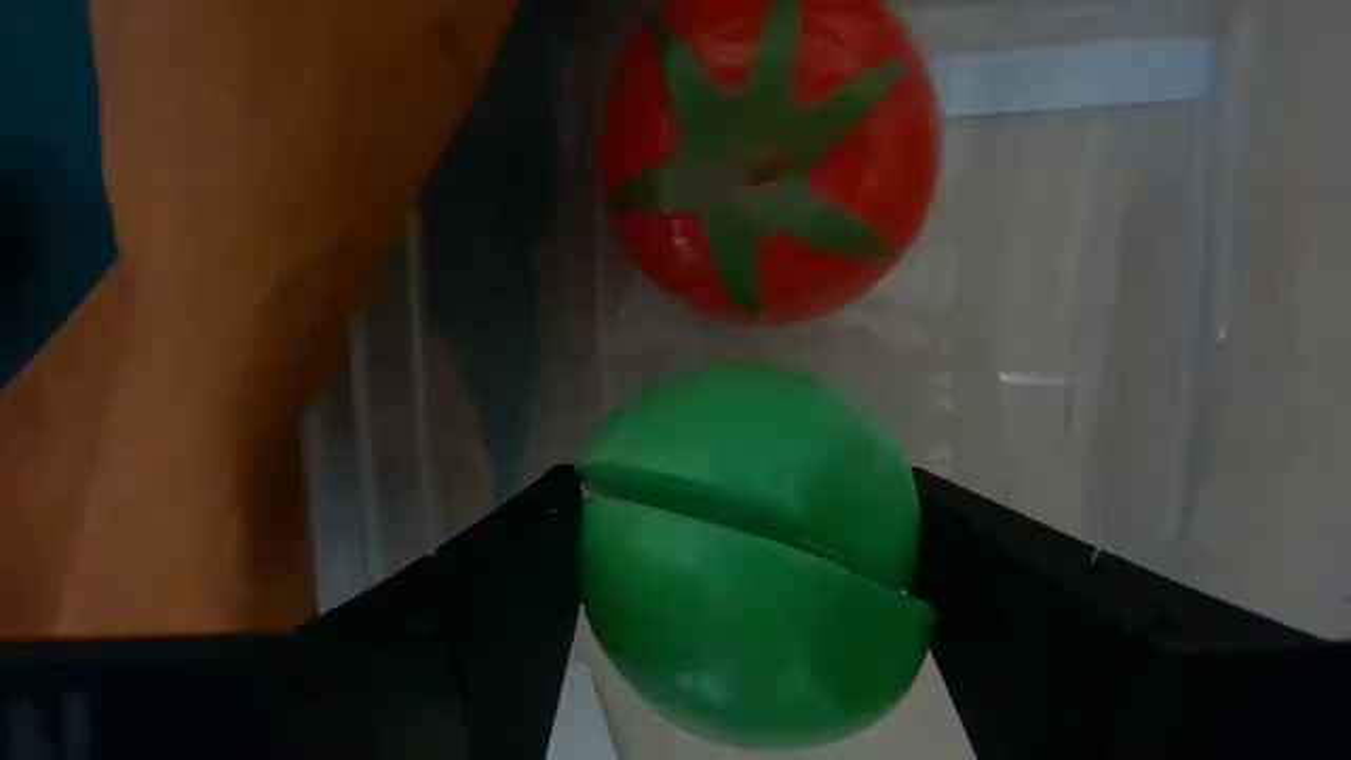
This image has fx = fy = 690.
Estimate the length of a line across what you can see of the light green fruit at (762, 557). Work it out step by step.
Physical size: about 4.4 cm
Edges: (582, 581), (917, 537)
Size in the image = sqrt((917 - 582)^2 + (581 - 537)^2) = 338 px
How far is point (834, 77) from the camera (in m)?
0.09
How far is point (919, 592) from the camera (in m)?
0.10
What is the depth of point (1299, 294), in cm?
13.8
